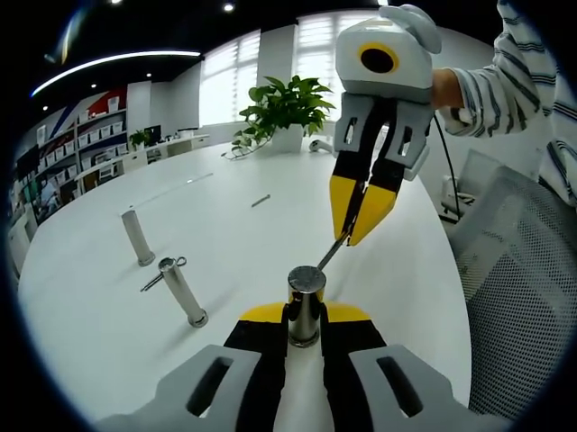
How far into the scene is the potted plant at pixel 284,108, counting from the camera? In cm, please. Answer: 67.9 cm
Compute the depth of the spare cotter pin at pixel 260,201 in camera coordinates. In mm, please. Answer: 330 mm
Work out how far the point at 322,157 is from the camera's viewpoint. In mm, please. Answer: 724 mm
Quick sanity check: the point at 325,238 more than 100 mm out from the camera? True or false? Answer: True
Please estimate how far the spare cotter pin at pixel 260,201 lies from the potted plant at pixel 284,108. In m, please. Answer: 0.545 m
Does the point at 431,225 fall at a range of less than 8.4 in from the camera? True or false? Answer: False
